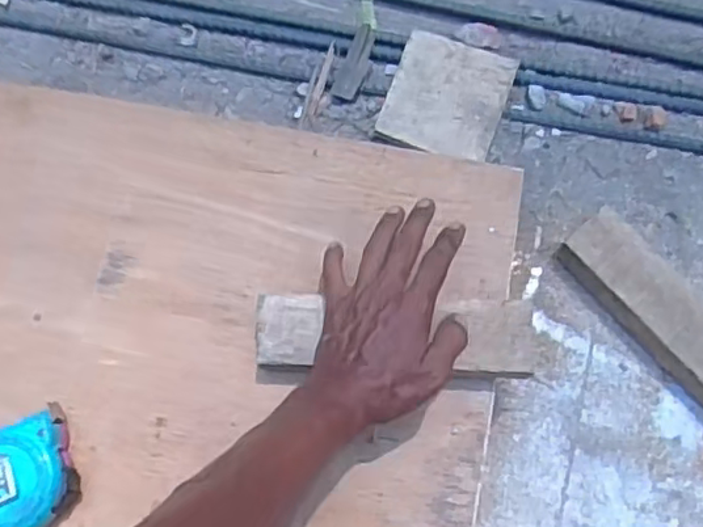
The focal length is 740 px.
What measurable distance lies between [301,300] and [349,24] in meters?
0.325

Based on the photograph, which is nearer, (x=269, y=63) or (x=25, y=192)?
(x=25, y=192)

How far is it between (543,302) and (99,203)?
0.392 metres

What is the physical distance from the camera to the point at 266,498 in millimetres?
375

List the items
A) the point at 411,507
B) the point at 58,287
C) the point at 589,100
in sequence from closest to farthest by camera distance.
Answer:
1. the point at 411,507
2. the point at 58,287
3. the point at 589,100

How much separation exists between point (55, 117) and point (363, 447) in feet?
1.250

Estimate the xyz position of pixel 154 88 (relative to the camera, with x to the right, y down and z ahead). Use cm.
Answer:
(-19.3, -17.1, 72.6)

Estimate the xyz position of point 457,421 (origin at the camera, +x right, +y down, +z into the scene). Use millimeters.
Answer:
(80, 120, 557)

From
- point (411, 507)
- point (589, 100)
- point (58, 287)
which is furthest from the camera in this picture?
point (589, 100)

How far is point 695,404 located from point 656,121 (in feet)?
0.863

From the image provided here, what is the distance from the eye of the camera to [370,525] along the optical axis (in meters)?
0.537

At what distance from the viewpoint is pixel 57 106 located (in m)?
0.639

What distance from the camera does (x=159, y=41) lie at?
2.426 feet

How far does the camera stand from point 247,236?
1.971ft

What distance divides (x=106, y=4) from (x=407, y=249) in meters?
0.449

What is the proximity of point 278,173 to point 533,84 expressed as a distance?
0.270 meters

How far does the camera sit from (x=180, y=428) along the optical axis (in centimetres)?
56.3

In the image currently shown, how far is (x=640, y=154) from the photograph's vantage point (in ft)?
2.245

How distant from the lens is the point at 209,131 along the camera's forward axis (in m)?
0.630

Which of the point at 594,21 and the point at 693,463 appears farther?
the point at 594,21

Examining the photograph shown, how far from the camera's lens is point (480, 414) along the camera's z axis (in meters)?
0.558

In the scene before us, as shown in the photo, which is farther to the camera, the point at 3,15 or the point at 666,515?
the point at 3,15

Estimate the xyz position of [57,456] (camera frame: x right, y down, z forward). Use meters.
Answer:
(-0.209, 0.137, 0.528)
